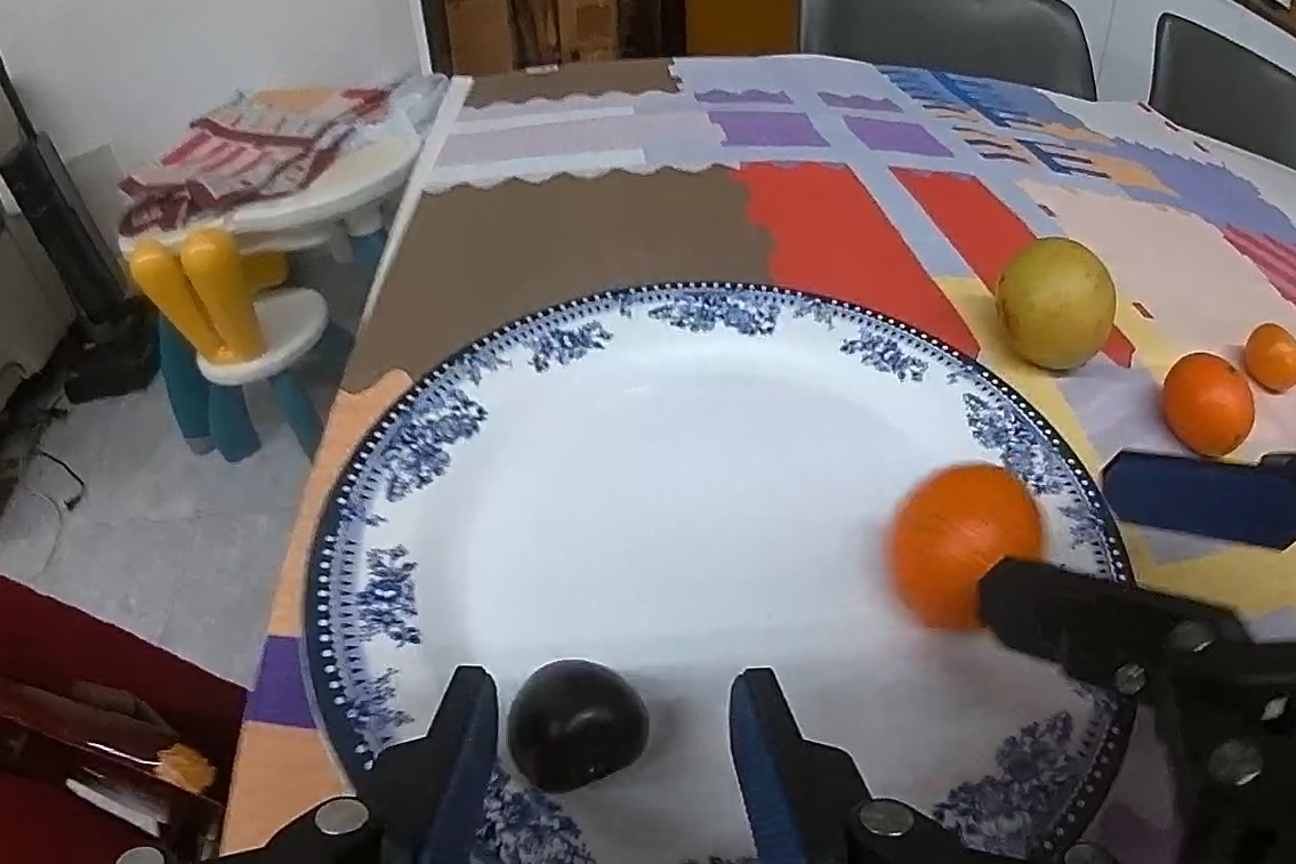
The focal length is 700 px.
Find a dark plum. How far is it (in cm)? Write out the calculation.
Location: (579, 724)
Opposite edges: (524, 777), (623, 678)
Size in the image = sqrt((623 - 524)^2 + (777 - 678)^2) = 140 px
Real size ≈ 2.7 cm
Distance = focal length * real size / size in the image = 700 * 2.7 / 140 = 13.5 cm
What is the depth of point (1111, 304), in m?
0.201
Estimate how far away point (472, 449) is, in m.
0.200
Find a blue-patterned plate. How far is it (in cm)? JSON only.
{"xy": [417, 465], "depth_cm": 19.3}
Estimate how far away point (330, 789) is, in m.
0.140
